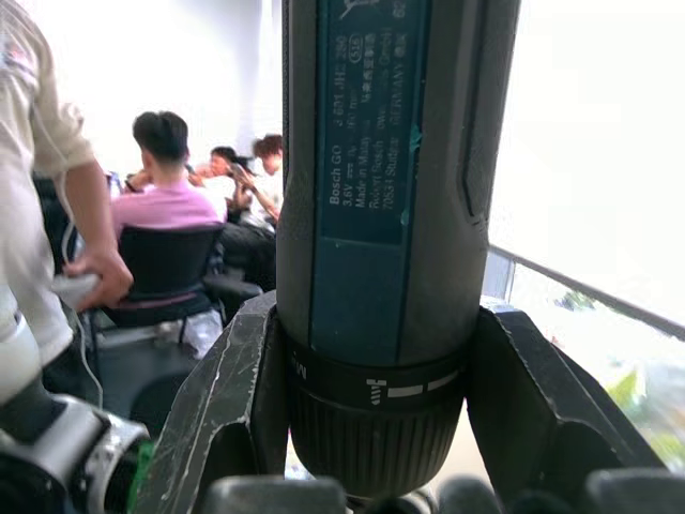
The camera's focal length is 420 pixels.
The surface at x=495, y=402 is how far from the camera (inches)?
approximately 2.9in
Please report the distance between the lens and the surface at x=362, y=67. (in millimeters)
approximately 59mm
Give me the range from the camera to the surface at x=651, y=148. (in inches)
approximately 33.2in
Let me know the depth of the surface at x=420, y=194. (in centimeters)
approximately 6.2cm
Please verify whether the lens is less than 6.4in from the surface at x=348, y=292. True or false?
true
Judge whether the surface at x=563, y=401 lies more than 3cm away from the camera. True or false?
true
